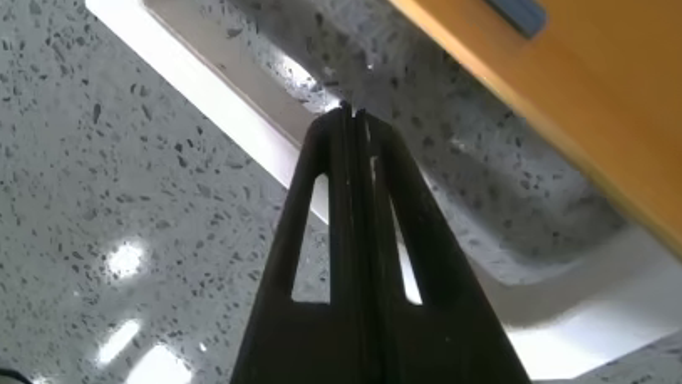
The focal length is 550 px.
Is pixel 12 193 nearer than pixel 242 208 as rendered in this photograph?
No

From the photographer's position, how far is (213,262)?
192mm

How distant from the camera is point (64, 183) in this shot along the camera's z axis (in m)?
0.20

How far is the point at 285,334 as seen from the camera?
7.5cm

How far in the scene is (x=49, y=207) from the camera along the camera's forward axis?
0.20 metres

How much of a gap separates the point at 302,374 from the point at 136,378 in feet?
0.63

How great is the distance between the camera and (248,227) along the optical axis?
18.1 centimetres

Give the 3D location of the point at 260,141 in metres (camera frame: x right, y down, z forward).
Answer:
(-0.020, -0.013, 0.134)

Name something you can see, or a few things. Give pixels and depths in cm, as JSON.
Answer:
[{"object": "handle", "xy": [175, 31], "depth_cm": 12.5}]

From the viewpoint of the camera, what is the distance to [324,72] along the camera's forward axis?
5.91 inches

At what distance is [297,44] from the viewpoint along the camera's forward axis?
149mm

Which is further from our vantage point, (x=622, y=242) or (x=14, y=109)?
(x=14, y=109)

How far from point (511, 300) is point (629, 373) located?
4.8 cm

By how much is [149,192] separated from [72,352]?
104 mm

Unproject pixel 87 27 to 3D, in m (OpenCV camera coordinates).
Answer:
(-0.080, -0.052, 0.165)

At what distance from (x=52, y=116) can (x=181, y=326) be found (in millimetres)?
92

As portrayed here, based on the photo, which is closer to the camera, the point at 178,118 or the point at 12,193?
the point at 178,118

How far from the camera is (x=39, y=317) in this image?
0.24m
